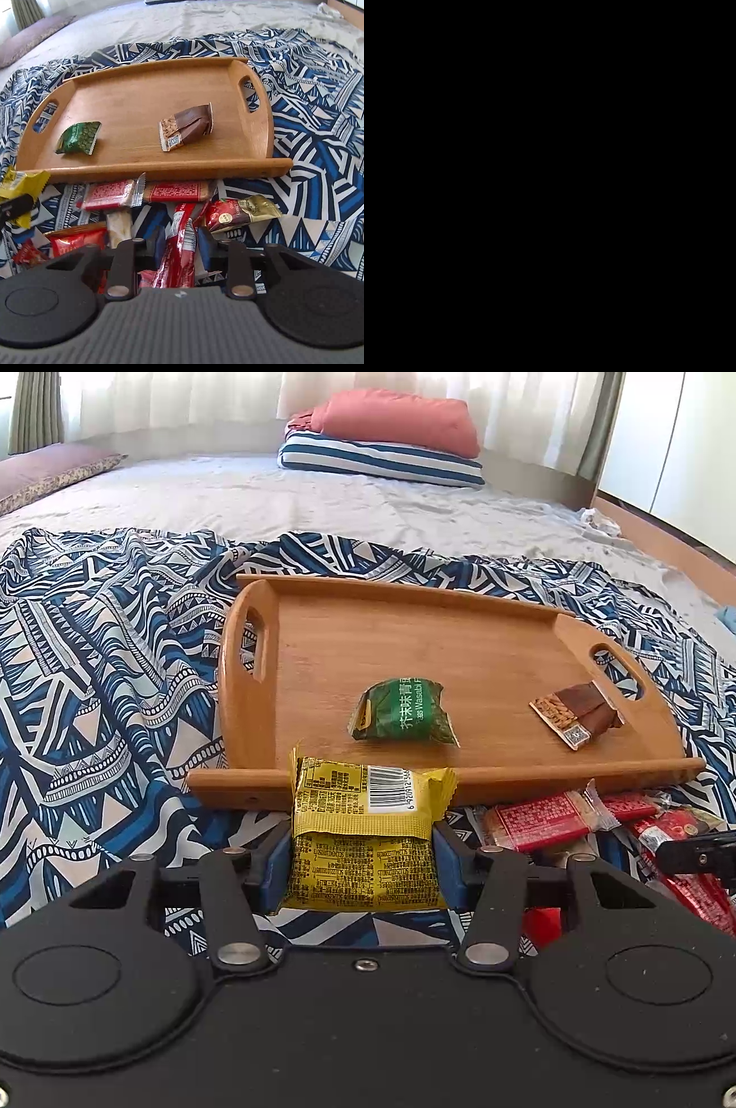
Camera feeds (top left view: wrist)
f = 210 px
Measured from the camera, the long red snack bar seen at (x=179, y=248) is 13.8 cm away.
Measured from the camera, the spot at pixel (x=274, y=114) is 26.0 cm away.
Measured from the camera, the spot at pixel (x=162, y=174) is 21.1 cm away.
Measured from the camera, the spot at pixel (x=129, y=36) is 53.5 cm away.
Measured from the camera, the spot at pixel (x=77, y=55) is 48.4 cm away.
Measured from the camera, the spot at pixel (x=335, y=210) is 17.7 cm away.
